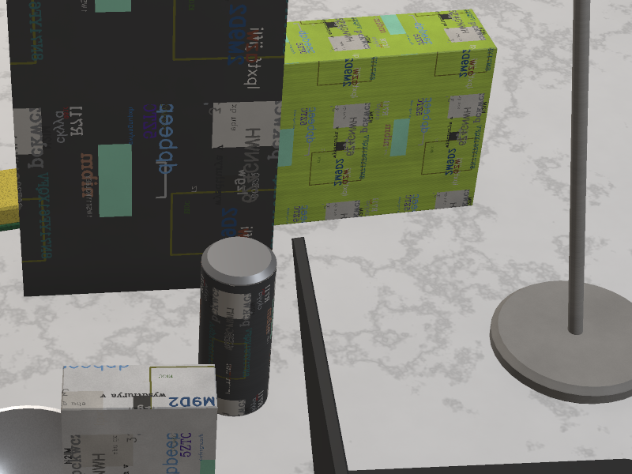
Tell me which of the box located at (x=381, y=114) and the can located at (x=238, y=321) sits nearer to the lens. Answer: can
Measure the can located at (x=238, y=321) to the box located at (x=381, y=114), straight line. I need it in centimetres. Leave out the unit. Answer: 28
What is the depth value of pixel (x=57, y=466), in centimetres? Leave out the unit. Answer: 111
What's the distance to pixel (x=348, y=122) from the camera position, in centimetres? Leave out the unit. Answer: 132
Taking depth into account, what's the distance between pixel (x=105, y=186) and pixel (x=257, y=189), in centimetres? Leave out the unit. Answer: 12
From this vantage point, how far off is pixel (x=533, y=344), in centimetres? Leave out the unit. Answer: 124
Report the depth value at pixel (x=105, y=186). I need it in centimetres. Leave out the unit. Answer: 121
